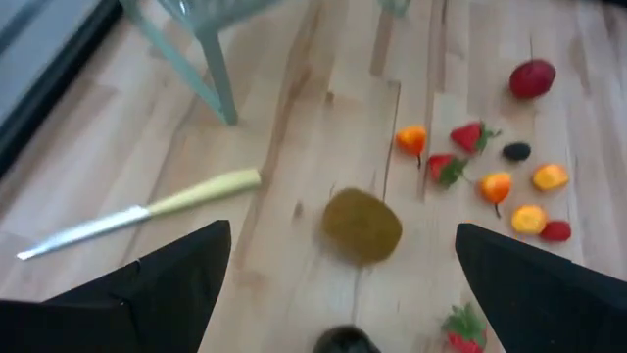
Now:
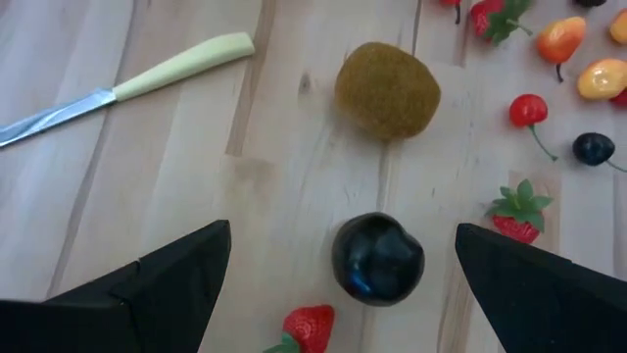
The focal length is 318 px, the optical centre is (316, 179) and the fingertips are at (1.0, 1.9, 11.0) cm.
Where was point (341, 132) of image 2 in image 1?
[325, 254]
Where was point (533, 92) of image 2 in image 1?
[479, 224]
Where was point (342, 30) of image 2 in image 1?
[330, 170]
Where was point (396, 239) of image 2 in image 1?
[364, 350]
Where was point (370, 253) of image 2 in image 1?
out of view
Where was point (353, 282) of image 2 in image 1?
out of view
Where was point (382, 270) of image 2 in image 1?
out of view
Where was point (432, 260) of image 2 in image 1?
out of view
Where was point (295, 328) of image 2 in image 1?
out of view
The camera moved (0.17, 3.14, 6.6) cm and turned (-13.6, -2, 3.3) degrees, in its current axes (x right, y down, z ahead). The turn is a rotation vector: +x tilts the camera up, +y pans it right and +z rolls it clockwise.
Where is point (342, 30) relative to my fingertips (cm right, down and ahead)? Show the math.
Match in image 1: (330, 170)
Lens distortion: small
Corrected for the turn = (330, 170) rotated by (13.6, 2, -3.3) degrees = (339, 91)
Disparity in y = 91 − 30 = 61 px
Pixels from centre = 91 − 179 = -88 px
Depth = (focal length × move down − pixels from centre × move ahead) ÷ disparity = (318 × 3.14 − (-88) × 6.6) ÷ 61 = (998.52 − (-580.8)) ÷ 61 = 1579.32 ÷ 61 = 25.9 cm
Right of the camera = (x − centre x) × depth ÷ focal length = (342 − 316) × 25.9 ÷ 318 = 2.1 cm
Down from the camera = (y − centre y) × depth ÷ focal length = (30 − 179) × 25.9 ÷ 318 = -12.1 cm
Offset = (right, down, depth) − fingertips = (2.1, -12.1, 25.9) − (1.0, 1.9, 11.0) = (1.1, -14.0, 14.9) cm
Between the fingers? no
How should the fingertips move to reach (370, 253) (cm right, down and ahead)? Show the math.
Match in image 1: out of view, so can't triangulate
Estimated depth ≈ 18.3 cm
Right of the camera = (x − centre x) × depth ÷ focal length = (370 − 316) × 18.3 ÷ 318 = 3.1 cm
Down from the camera = (y − centre y) × depth ÷ focal length = (253 − 179) × 18.3 ÷ 318 = 4.3 cm
Offset = (right, down, depth) − fingertips = (3.1, 4.3, 18.3) − (1.0, 1.9, 11.0) = (2.1, 2.4, 7.3) cm
Between the fingers? no
